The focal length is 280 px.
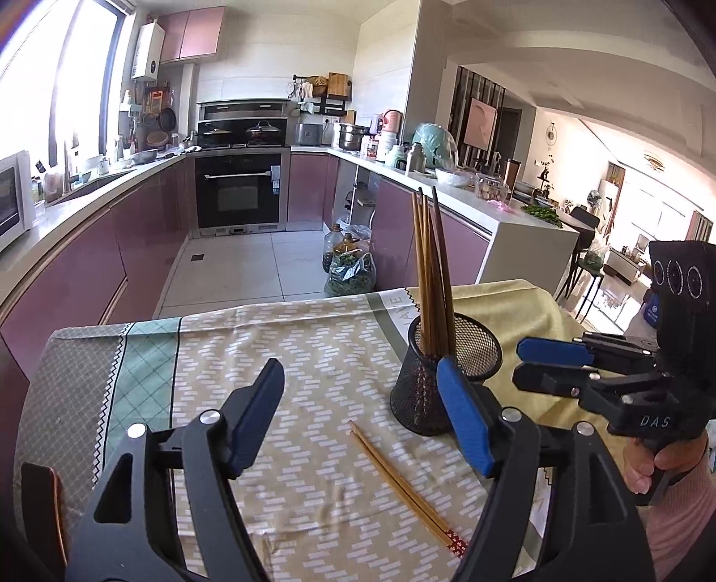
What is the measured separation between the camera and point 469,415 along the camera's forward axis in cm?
8.0

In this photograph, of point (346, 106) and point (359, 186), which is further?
point (346, 106)

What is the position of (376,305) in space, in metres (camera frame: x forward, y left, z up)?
(0.419, -0.025, -0.023)

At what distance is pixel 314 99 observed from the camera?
7.528ft

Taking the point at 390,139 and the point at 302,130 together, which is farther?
the point at 302,130

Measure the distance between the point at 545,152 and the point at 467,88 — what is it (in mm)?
2084

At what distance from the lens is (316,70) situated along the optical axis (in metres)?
2.136

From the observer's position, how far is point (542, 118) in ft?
10.693

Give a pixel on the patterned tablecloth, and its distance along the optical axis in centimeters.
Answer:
(313, 358), 32.0 centimeters

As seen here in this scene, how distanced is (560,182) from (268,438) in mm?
5980

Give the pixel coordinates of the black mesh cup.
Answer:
[419,399]

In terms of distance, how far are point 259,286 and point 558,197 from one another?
559.1 centimetres

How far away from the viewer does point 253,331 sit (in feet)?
1.093

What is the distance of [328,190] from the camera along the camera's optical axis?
7.783ft

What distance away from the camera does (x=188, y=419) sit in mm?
215

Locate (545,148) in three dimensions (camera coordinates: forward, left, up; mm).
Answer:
(3590, -3298, 2513)

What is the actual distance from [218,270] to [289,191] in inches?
38.25

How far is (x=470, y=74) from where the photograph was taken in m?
2.644

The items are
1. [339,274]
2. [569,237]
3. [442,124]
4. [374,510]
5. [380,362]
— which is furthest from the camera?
[442,124]
